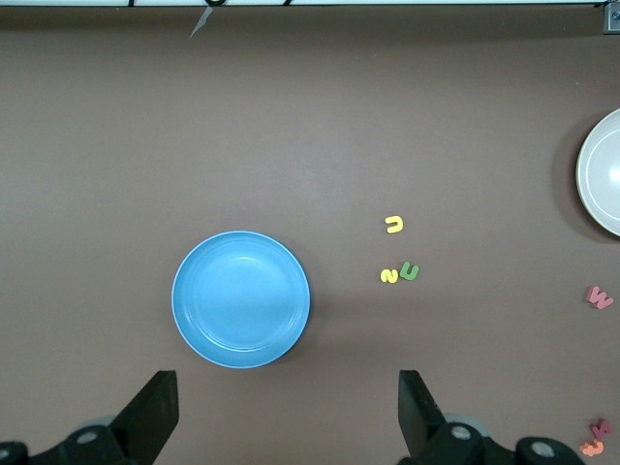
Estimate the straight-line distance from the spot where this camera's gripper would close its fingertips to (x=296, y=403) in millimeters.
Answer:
441

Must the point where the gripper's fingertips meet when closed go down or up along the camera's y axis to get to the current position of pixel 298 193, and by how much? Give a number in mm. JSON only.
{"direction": "up", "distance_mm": 127}

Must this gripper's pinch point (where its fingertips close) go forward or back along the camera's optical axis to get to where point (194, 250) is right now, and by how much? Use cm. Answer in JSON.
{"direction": "forward", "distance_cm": 37.5}

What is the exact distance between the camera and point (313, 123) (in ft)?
1.82

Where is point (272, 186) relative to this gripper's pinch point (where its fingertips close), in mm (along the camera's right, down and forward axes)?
(-49, -137, 393)

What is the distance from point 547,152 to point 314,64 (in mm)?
370

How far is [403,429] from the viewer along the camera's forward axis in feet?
0.47

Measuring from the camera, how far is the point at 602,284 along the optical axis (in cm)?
55.5

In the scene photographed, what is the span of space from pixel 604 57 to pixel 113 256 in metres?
0.79

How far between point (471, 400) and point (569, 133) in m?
0.42

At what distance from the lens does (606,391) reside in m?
0.56

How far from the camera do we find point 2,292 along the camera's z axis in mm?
565

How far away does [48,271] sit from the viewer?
564 mm

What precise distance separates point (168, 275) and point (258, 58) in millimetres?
350

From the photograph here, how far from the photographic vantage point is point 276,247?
0.54 metres

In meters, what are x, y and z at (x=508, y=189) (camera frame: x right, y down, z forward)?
(0.289, -0.070, 0.553)

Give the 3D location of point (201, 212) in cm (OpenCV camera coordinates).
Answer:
(-16.5, -3.6, 55.9)

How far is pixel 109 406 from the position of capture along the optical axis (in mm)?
566

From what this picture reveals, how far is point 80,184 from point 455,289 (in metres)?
0.58

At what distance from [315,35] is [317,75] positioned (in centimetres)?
5.9

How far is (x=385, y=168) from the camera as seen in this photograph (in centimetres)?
55.5

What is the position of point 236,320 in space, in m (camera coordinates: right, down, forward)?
(-0.113, 0.124, 0.556)
